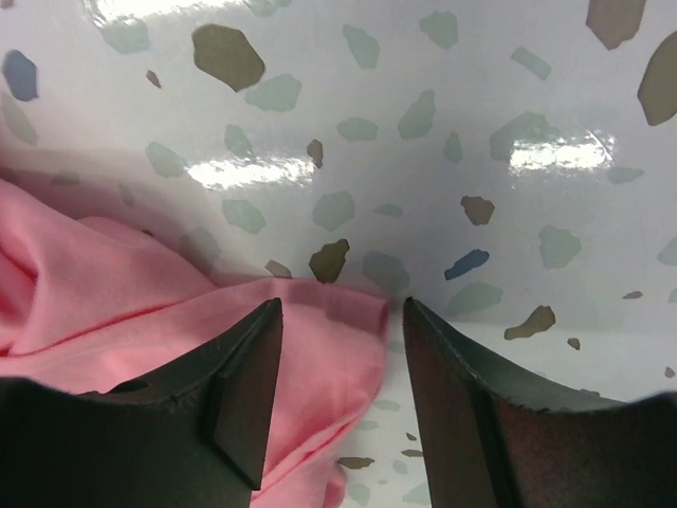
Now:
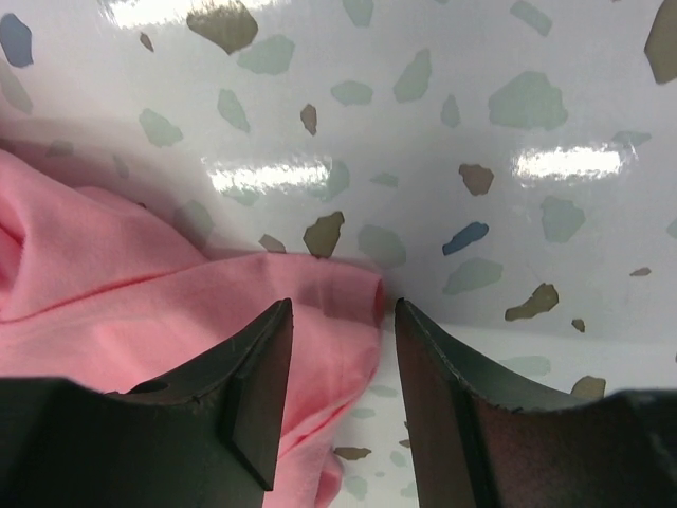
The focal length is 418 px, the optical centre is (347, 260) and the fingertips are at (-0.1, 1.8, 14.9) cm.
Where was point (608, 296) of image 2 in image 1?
[602, 317]
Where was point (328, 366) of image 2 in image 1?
[334, 385]
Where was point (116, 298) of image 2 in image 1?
[127, 329]
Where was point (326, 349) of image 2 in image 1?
[331, 369]
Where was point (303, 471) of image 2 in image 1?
[309, 485]
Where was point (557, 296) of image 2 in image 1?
[554, 317]
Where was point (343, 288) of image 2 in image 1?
[348, 310]
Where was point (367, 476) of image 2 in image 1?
[370, 484]
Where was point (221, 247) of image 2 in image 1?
[228, 272]
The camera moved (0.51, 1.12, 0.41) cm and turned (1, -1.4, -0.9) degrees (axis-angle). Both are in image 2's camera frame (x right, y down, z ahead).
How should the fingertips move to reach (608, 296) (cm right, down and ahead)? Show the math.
Same point in image 1: (602, 317)
Lens distortion: small
With the camera's turn undone = (602, 317) rotated by (-1, 1.4, 0.9) degrees = (616, 330)
Shift in y = 330 − 296 = 34 px
Pixels from centre = 330 − 260 = 70 px
Depth = (focal length × move down − pixels from centre × move ahead) ÷ shift = (418 × 1.12 − 70 × 0.41) ÷ 34 = (468.16 − 28.7) ÷ 34 = 439.46 ÷ 34 = 12.9 cm
Right of the camera = (x − centre x) × depth ÷ focal length = (608 − 347) × 12.9 ÷ 418 = 8.1 cm
Down from the camera = (y − centre y) × depth ÷ focal length = (296 − 260) × 12.9 ÷ 418 = 1.1 cm
From the fingertips = (right, down, depth) − fingertips = (8.1, 1.1, 12.9) − (-0.1, 1.8, 14.9) = (8.2, -0.7, -2.0) cm
Between the fingers? no
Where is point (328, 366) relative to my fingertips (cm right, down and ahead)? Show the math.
Same point in image 1: (334, 385)
Lens distortion: small
With the camera's turn undone = (334, 385) rotated by (-1, 1.4, 0.9) degrees = (342, 393)
Shift in y = 393 − 366 = 27 px
Pixels from centre = 393 − 260 = 133 px
Depth = (focal length × move down − pixels from centre × move ahead) ÷ shift = (418 × 1.12 − 133 × 0.41) ÷ 27 = (468.16 − 54.53) ÷ 27 = 413.63 ÷ 27 = 15.3 cm
Right of the camera = (x − centre x) × depth ÷ focal length = (328 − 347) × 15.3 ÷ 418 = -0.7 cm
Down from the camera = (y − centre y) × depth ÷ focal length = (366 − 260) × 15.3 ÷ 418 = 3.9 cm
From the fingertips = (right, down, depth) − fingertips = (-0.7, 3.9, 15.3) − (-0.1, 1.8, 14.9) = (-0.6, 2.1, 0.4) cm
Between the fingers? maybe
